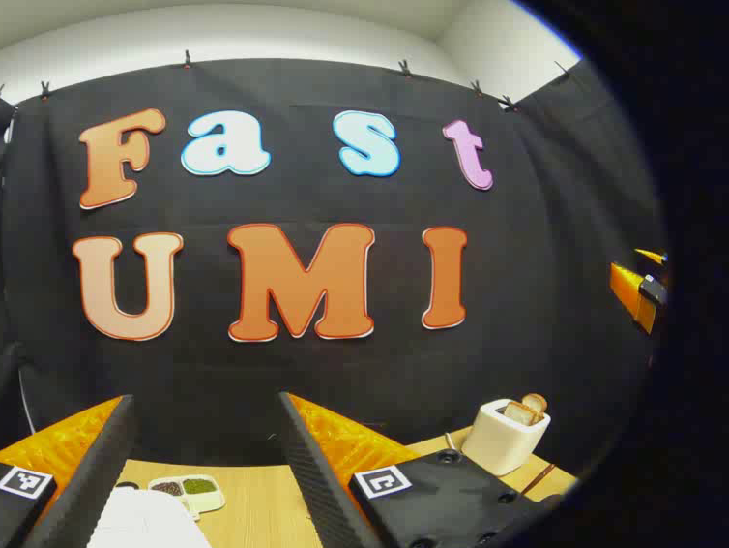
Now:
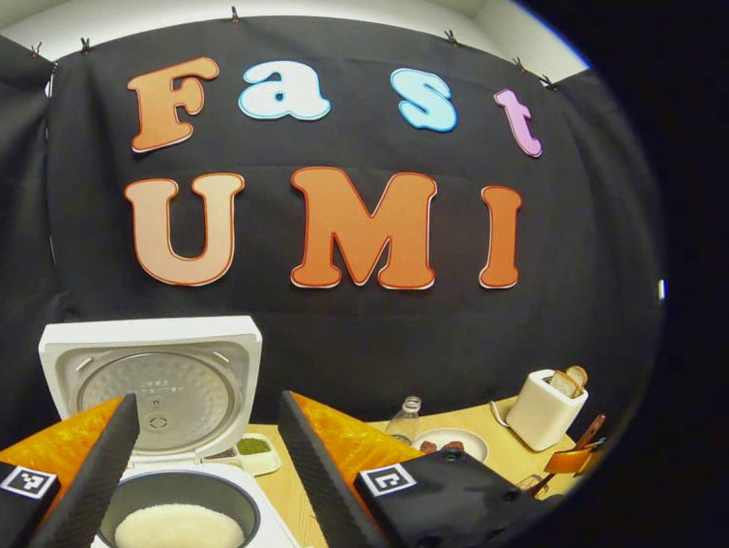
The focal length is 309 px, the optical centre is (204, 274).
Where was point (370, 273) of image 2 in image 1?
[307, 325]
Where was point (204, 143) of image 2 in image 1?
[147, 201]
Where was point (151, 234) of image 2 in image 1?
[97, 291]
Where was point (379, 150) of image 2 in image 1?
[317, 202]
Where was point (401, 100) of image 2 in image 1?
[343, 146]
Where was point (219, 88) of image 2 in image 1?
[164, 142]
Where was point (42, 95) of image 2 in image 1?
[0, 142]
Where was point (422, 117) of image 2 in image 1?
[363, 163]
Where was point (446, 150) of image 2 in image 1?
[386, 195]
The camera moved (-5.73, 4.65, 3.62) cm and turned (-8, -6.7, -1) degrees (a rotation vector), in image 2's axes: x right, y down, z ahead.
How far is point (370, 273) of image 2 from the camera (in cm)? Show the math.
Same point in image 1: (307, 325)
Lens distortion: too large to triangulate
Depth by eye ≈ 59.7 cm
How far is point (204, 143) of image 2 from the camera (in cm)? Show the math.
Same point in image 1: (147, 201)
Lens distortion: too large to triangulate
Depth by eye ≈ 72.7 cm
